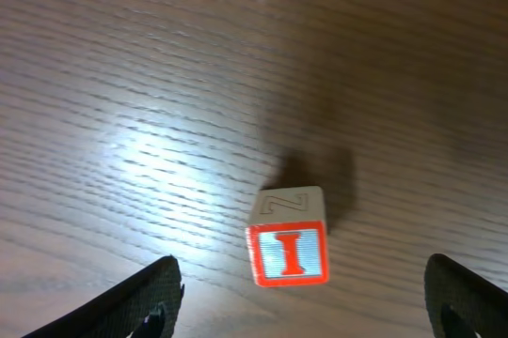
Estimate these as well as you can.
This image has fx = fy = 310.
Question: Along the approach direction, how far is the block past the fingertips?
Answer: 2.3 cm.

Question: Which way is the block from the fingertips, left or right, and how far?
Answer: Left by 0.4 cm.

